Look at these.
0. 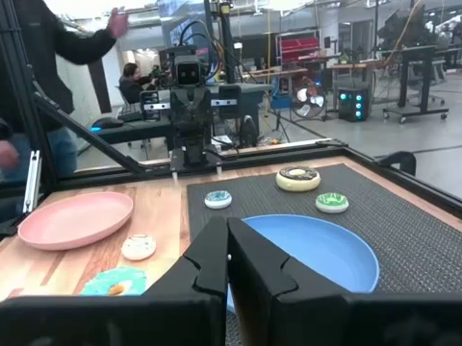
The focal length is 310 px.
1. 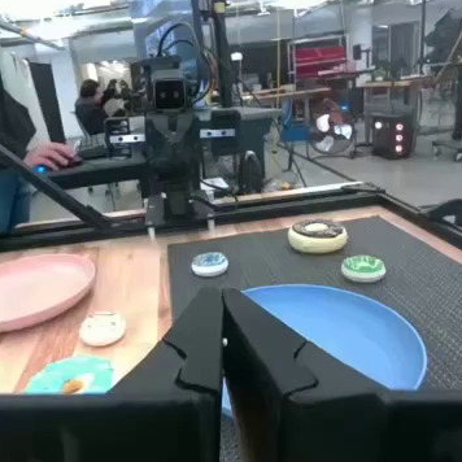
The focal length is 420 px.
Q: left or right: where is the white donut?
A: left
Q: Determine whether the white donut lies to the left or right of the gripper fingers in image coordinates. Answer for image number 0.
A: left
